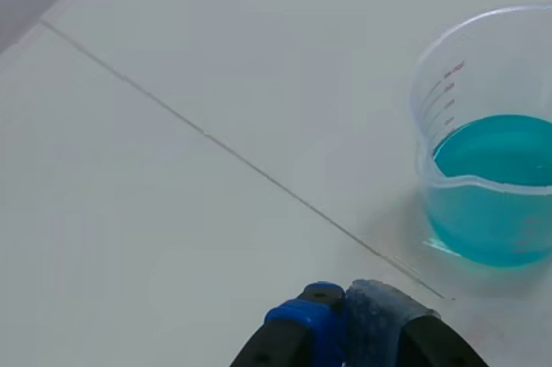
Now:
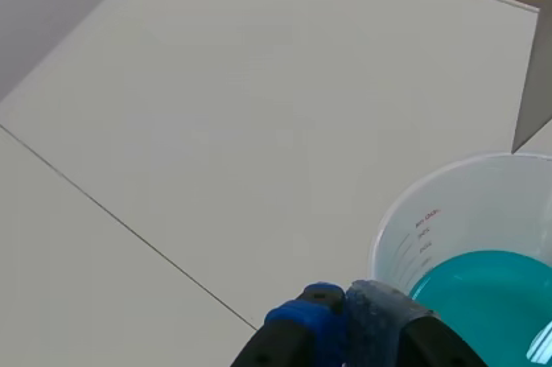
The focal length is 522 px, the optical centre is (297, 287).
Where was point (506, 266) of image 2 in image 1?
[520, 126]
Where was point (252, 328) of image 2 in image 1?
[288, 194]
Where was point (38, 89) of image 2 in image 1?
out of view
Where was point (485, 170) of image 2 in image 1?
[506, 23]
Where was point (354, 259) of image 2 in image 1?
[381, 136]
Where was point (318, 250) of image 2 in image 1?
[349, 129]
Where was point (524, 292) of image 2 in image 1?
[536, 148]
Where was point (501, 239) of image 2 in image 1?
[516, 101]
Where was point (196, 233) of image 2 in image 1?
[235, 117]
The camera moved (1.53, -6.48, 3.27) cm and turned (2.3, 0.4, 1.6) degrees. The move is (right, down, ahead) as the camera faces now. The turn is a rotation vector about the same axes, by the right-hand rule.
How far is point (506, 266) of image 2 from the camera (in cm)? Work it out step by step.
In image 1: (520, 126)
Lens distortion: small
Without the rotation = (520, 126) rotated by (-2.3, -0.4, -1.6) degrees = (509, 143)
Disparity in y = 143 - 266 = -123 px
Pixels from centre = 143 - 287 = -144 px
Depth = (focal length * move down - pixels from centre * move ahead) / disparity = (522 * (-6.48) - (-144) * 3.27) / (-123) = (-3382.56 - (-470.88)) / (-123) = -2911.68 / (-123) = 23.7 cm
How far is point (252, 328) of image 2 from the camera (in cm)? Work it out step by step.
In image 1: (288, 194)
Lens distortion: small
Without the rotation = (288, 194) rotated by (-2.3, -0.4, -1.6) degrees = (282, 216)
Disparity in y = 216 - 328 = -112 px
Pixels from centre = 216 - 287 = -71 px
Depth = (focal length * move down - pixels from centre * move ahead) / disparity = (522 * (-6.48) - (-71) * 3.27) / (-112) = (-3382.56 - (-232.17)) / (-112) = -3150.39 / (-112) = 28.1 cm
